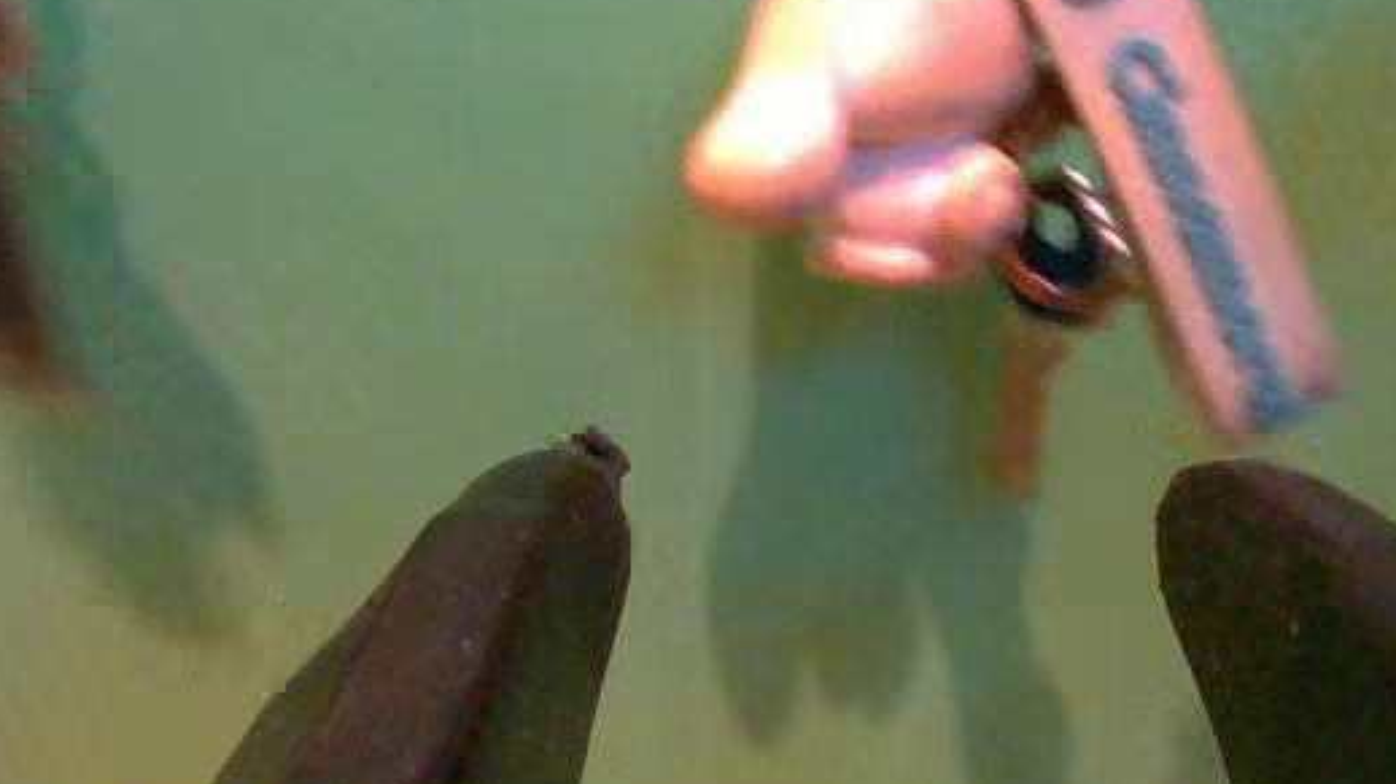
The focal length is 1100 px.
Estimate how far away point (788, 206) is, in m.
0.10
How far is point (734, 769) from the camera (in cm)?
18.5
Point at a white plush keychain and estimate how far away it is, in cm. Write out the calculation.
Position in the image: (914, 52)
Edges: (703, 203), (1214, 38)
Span in the image = √((1214 - 703)² + (203 - 38)²) = 537 px
True span ≈ 5.4 cm
Depth = focal length · true span / span in the image = 1100 · 5.4 / 537 = 11.1 cm
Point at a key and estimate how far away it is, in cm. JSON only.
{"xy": [1063, 270], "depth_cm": 12.7}
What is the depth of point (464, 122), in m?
0.12
